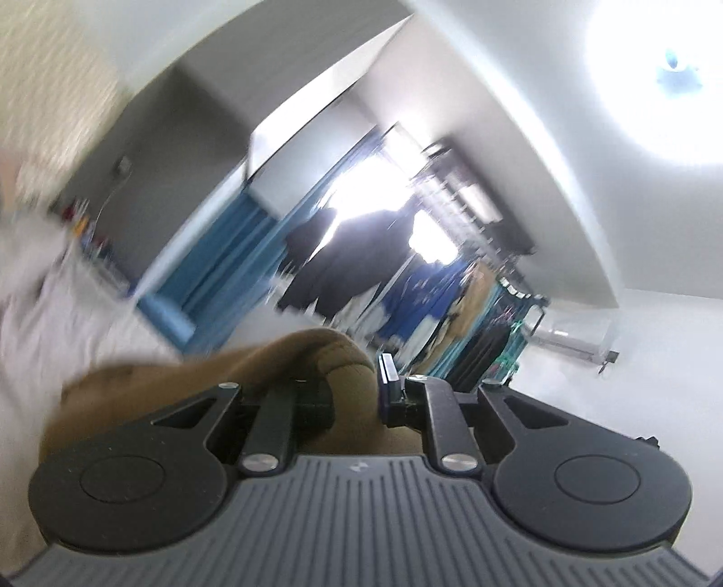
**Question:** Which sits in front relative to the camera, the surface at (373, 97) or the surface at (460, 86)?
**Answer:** The surface at (460, 86) is closer to the camera.

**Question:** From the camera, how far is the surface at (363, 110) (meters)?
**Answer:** Estimated at 2.49 m.

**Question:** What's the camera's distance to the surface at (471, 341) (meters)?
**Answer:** Maybe 2.30 m.

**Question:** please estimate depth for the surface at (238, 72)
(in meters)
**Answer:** That's 1.11 m.

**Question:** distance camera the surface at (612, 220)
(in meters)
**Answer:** Its depth is about 1.84 m.

